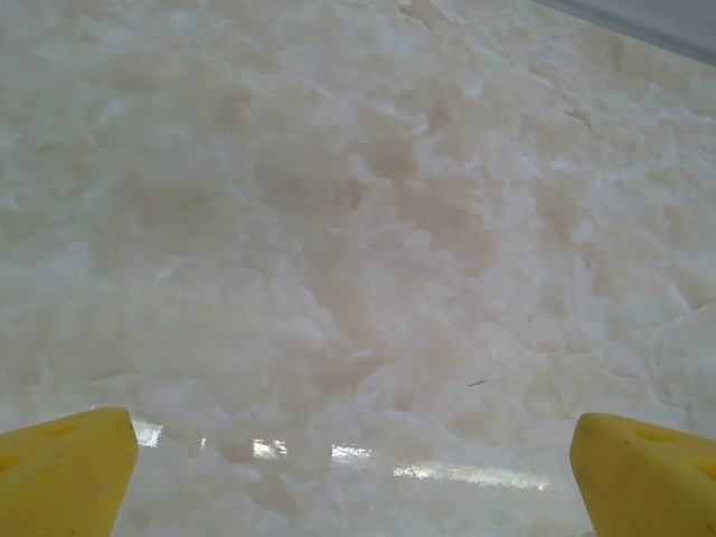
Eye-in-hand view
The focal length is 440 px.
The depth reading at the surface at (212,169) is 269 millimeters.
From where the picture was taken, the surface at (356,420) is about 247 millimeters away.
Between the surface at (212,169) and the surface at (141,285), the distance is 82 millimeters.
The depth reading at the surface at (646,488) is 72 millimeters.
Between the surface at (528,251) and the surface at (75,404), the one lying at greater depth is the surface at (528,251).
